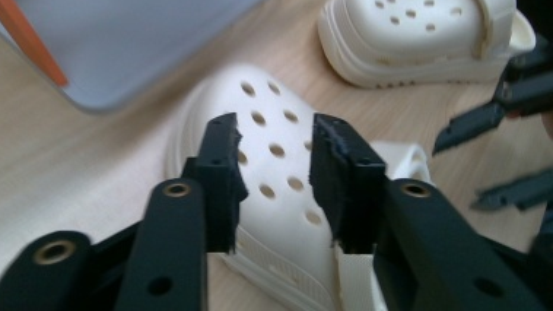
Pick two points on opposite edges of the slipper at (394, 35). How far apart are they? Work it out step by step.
Real span ≈ 16.9 cm
Endpoints: (323, 49), (518, 12)
Span in pixels = √((518 − 323)² + (49 − 12)²) = 198 px
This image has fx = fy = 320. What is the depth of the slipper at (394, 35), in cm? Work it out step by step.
Distance from the camera = focal length × real span ÷ span in pixels = 320 × 16.9 ÷ 198 = 27.3 cm
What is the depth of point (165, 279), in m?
0.051
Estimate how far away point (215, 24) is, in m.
0.285
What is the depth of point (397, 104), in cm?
32.0
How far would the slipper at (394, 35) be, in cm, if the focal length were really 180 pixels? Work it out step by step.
Distance from the camera = focal length × real span ÷ span in pixels = 180 × 16.9 ÷ 198 = 15.4 cm
